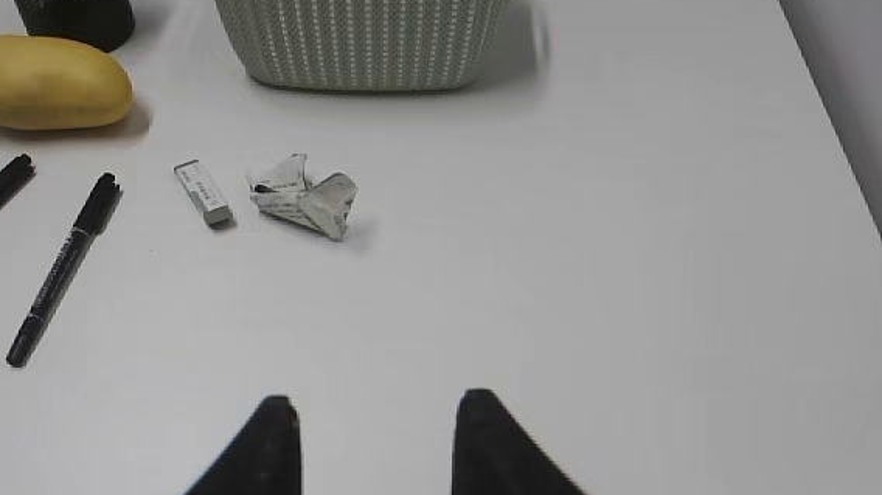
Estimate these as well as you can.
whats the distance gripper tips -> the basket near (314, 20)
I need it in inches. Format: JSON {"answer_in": 16.3}
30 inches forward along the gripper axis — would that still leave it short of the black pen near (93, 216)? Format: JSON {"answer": false}
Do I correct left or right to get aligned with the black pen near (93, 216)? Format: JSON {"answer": "left"}
